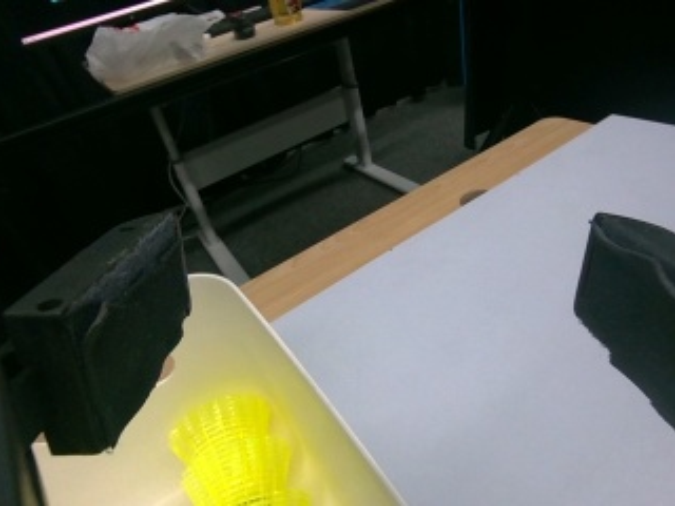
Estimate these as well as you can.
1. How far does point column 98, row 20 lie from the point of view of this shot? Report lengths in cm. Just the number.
141.1
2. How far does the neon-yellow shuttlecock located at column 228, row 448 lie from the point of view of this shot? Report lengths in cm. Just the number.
26.5
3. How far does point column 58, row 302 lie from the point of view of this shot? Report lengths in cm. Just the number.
6.6
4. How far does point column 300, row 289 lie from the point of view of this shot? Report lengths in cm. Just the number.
48.3
